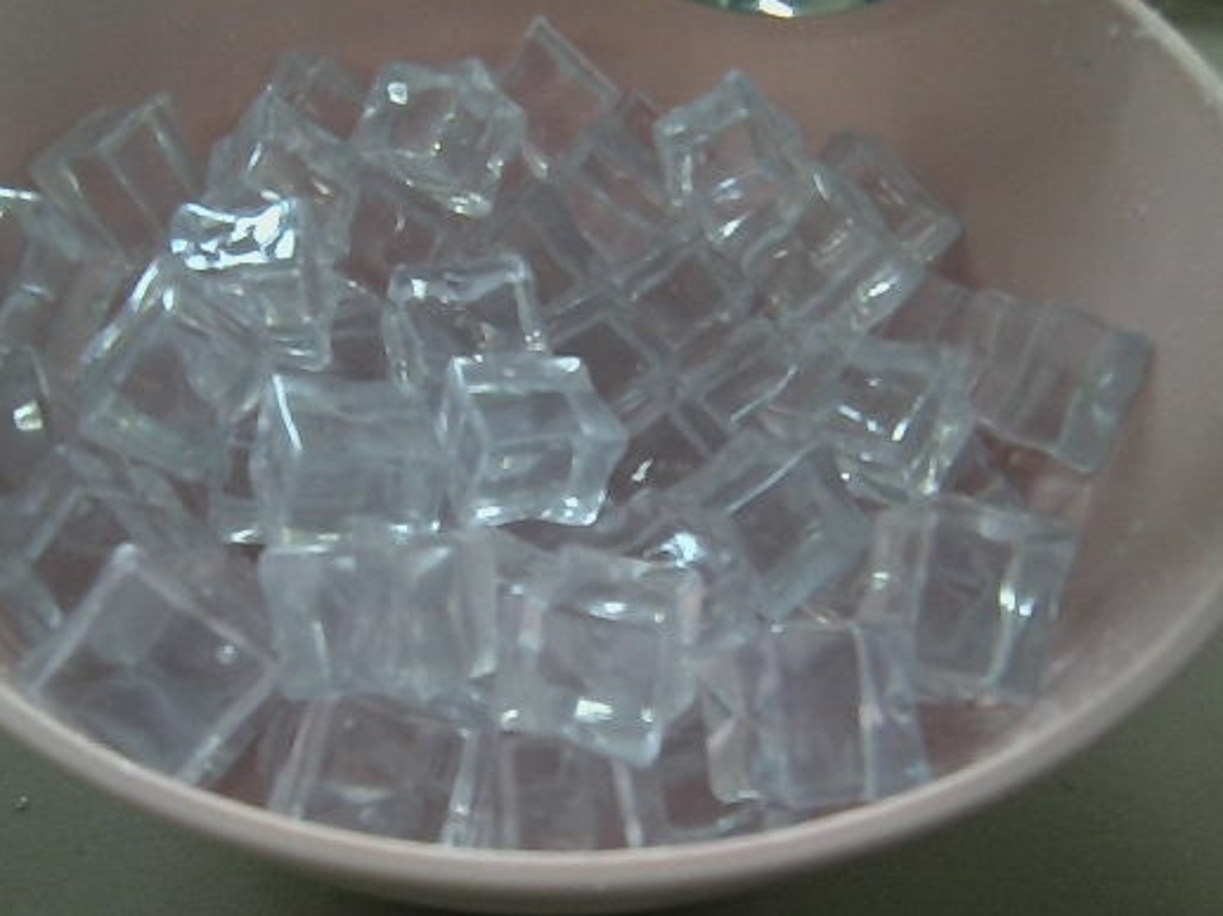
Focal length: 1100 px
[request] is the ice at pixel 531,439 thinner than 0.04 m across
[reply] yes
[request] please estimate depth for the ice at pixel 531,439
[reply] 0.170 m
